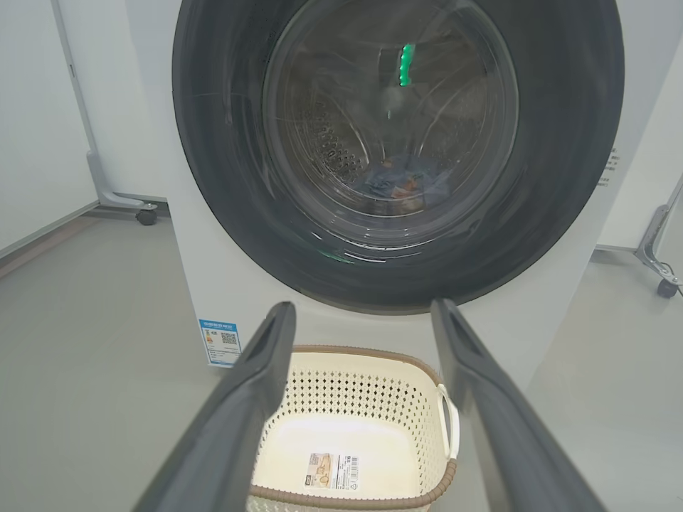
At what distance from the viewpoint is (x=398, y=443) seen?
538mm

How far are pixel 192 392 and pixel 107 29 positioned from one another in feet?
3.291

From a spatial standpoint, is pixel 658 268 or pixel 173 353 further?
pixel 658 268

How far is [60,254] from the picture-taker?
1.044m

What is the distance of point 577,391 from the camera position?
2.120ft

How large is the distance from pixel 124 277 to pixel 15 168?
0.400 m

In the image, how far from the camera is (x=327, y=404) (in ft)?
1.855

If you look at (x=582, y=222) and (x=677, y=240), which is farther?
(x=677, y=240)

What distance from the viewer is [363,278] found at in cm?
47.1

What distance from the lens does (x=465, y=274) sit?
0.436 metres

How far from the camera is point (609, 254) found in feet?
3.920

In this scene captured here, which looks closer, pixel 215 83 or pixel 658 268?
pixel 215 83

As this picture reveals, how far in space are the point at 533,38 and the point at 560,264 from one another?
0.905 feet

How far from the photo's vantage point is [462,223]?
1.487 feet

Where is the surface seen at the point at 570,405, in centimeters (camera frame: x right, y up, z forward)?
(43.5, -28.5, 61.5)

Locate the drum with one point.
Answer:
[403,181]

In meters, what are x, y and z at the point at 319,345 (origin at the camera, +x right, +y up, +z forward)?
(-0.034, -0.139, 0.532)

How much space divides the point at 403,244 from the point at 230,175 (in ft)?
0.797
